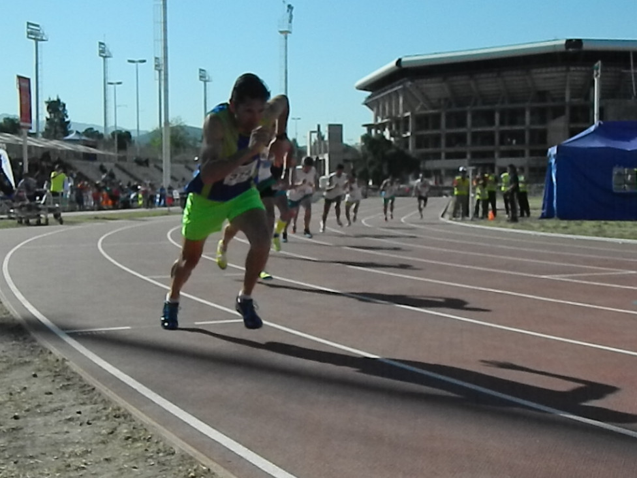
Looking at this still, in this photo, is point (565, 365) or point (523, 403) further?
point (565, 365)

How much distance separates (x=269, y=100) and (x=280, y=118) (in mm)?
758

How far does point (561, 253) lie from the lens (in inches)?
667

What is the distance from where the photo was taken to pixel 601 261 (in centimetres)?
1521

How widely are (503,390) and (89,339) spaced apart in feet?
11.9

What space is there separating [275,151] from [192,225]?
125 cm

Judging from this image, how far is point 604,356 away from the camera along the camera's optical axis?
6.91 metres

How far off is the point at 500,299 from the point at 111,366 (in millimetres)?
5109

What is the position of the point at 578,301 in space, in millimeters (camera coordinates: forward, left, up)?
(10117, -2913, -698)

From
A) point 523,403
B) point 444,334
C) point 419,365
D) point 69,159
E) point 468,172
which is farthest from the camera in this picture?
point 69,159

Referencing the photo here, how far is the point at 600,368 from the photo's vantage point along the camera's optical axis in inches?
255

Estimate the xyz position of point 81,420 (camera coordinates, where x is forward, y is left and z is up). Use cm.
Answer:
(497, 130, -100)

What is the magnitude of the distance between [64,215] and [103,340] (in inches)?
1158

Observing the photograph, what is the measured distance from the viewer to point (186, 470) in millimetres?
4066

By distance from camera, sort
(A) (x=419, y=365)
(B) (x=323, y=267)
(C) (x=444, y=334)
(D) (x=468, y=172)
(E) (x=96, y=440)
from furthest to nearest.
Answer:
(D) (x=468, y=172), (B) (x=323, y=267), (C) (x=444, y=334), (A) (x=419, y=365), (E) (x=96, y=440)

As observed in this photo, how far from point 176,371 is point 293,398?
44.5 inches

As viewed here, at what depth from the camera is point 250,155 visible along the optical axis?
22.2 feet

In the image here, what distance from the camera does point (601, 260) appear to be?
1534 centimetres

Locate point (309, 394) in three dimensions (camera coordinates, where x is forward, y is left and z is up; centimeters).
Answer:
(569, 6, -98)

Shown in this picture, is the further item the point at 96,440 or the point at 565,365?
the point at 565,365

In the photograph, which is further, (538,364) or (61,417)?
(538,364)

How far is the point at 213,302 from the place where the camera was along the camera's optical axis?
9.82m

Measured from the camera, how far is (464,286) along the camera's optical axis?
11.4 m
